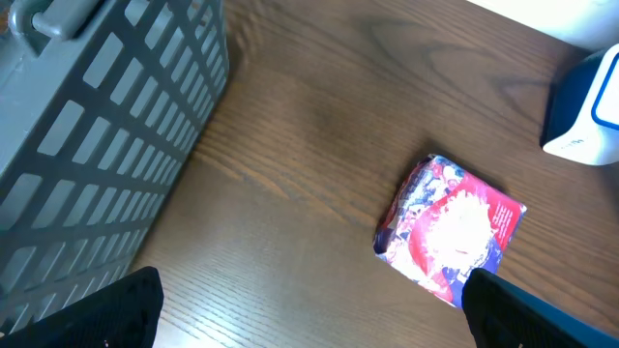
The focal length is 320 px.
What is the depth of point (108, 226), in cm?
22.5
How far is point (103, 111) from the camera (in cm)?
16.3
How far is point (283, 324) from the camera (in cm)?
35.7
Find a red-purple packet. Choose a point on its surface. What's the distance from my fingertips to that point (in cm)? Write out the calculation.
Where the fingertips would meet: at (308, 285), depth ≈ 9.5 cm
Red-purple packet: at (446, 231), depth ≈ 32.2 cm
Ahead = object depth − fingertip depth = 32.2 − 9.5 = 22.7 cm
Right of the fingertips ≈ 13.9 cm
Down from the fingertips ≈ 2.5 cm
Distance = √(ahead² + right² + down²) = √(22.7² + 13.9² + 2.5²) = 26.7 cm
